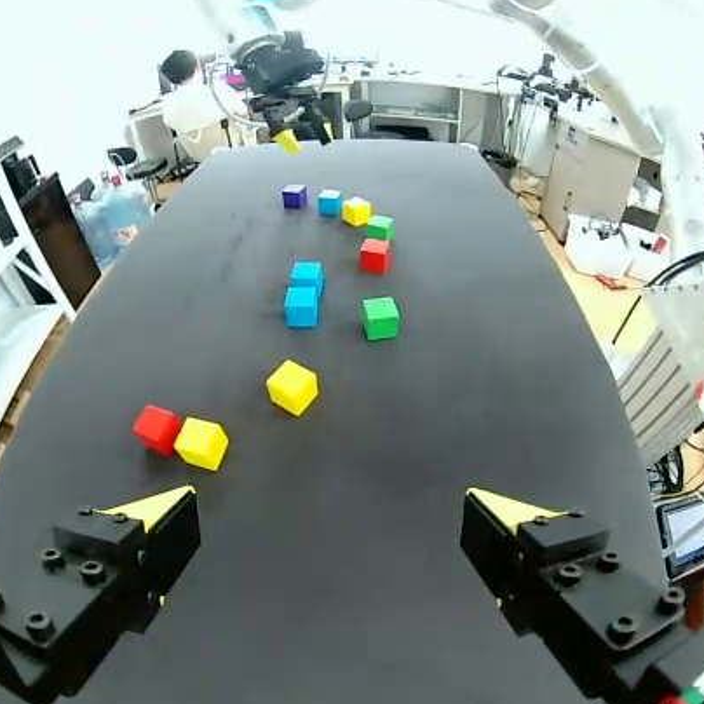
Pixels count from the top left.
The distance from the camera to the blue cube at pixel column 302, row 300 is 15 in.
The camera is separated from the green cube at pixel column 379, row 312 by 14 in.
